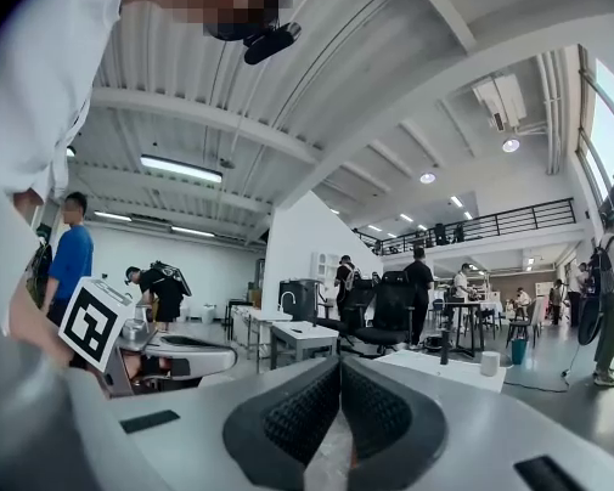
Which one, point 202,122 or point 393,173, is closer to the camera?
point 202,122

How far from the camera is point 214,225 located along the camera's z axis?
5235 millimetres

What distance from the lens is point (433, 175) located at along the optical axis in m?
5.39

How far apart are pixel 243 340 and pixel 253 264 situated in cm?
374.0

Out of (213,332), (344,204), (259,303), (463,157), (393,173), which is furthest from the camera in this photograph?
(344,204)

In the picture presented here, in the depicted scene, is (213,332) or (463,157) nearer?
(213,332)

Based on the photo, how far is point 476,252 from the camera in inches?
186.90

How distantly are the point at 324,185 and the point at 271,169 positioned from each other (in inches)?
245.67

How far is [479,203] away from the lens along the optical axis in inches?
197.62

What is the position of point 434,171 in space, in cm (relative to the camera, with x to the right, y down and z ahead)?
(543.9, -341.6, 669.1)

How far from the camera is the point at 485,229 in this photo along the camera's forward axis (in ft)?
15.65

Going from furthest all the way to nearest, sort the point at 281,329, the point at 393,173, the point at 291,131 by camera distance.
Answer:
1. the point at 393,173
2. the point at 291,131
3. the point at 281,329

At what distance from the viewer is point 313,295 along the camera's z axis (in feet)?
10.29

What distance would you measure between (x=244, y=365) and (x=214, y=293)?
3.98m

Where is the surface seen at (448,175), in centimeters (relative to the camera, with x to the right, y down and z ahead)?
(574.1, -313.2, 617.1)

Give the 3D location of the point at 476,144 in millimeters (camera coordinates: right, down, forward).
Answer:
(5778, -3894, 4535)

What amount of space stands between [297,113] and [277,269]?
8.544 feet

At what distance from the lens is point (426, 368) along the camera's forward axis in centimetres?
68.0

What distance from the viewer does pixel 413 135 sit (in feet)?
17.54

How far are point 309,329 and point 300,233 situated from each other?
120.34 inches

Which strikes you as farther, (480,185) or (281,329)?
(480,185)

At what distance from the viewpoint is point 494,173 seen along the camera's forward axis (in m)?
4.48

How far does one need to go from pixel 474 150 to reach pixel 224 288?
10284 millimetres
